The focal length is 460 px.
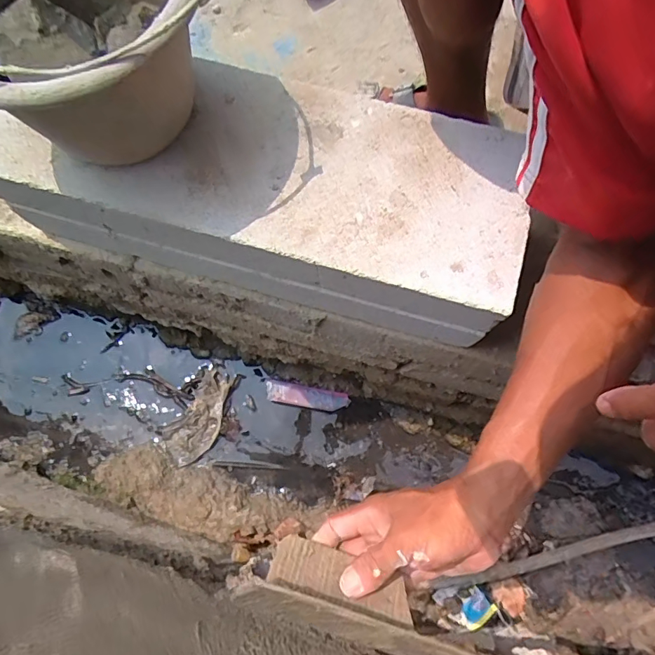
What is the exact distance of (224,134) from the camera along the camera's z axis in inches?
18.70

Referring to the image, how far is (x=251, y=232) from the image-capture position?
0.459 m

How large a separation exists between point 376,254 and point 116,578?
1.304 feet

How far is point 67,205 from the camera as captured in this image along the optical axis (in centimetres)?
50.2

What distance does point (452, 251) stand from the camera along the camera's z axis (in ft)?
1.475

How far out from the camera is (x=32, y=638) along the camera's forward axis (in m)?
0.302

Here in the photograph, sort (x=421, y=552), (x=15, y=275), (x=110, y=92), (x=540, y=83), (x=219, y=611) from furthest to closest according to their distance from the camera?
(x=15, y=275) > (x=219, y=611) > (x=110, y=92) > (x=421, y=552) > (x=540, y=83)

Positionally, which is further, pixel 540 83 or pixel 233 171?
pixel 233 171

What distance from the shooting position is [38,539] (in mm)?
481

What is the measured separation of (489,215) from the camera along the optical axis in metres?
0.457

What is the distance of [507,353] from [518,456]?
0.868 ft

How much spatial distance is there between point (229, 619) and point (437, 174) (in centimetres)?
47.0

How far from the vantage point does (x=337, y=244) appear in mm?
455

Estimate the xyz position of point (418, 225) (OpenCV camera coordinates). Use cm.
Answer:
(9.0, -10.1, 45.6)

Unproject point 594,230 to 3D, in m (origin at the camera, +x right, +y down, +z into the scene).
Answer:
(0.187, -0.068, 0.323)

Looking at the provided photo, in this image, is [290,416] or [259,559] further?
[290,416]

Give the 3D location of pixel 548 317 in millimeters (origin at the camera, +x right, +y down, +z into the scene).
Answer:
(172, -8, 360)

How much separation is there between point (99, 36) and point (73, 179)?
0.476ft

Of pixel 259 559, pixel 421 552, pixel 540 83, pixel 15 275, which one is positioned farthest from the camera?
pixel 15 275

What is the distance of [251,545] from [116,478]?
286 millimetres

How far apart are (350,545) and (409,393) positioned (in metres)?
0.436

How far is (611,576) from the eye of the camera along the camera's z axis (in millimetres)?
799

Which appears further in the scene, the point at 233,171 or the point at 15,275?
the point at 15,275
